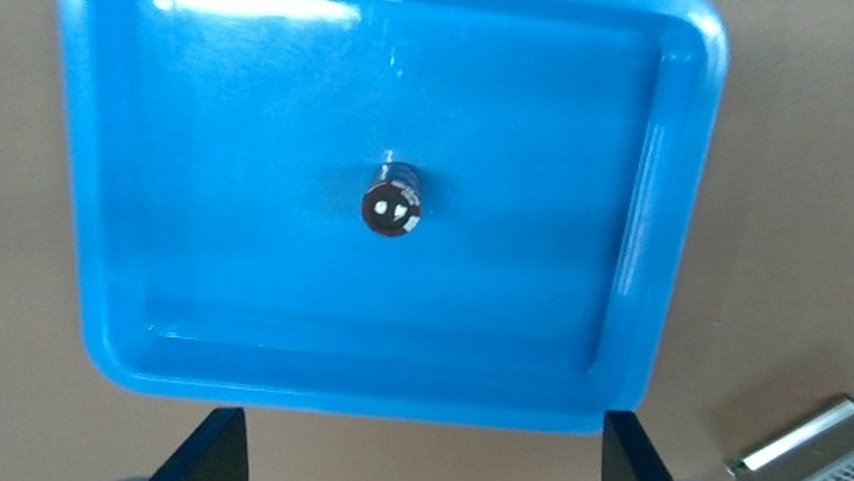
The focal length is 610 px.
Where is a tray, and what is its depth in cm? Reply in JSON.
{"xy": [350, 402], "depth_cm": 36.3}
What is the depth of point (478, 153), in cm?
34.8
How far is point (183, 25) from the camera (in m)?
0.320
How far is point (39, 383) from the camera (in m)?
0.382
